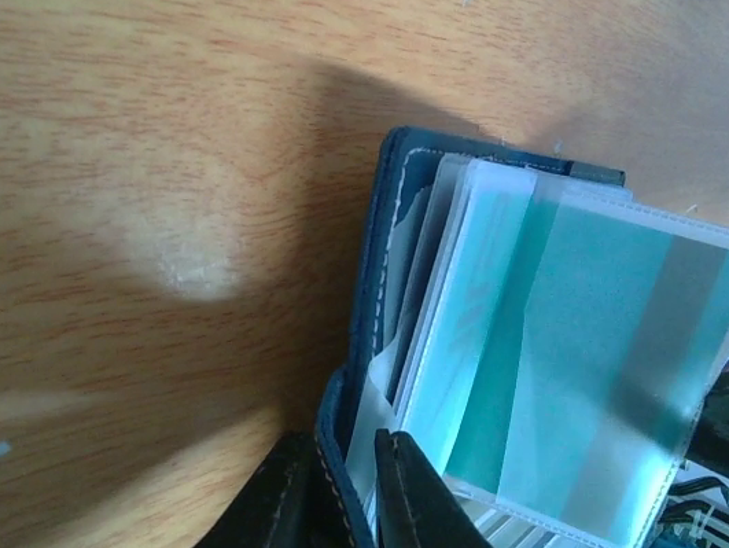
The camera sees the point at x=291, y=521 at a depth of 0.071 m.
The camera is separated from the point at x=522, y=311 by 0.121 m.
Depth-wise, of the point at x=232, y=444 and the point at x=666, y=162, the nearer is the point at x=232, y=444.
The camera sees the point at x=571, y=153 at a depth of 0.175 m.
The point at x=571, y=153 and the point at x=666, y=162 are 0.110 m apart.
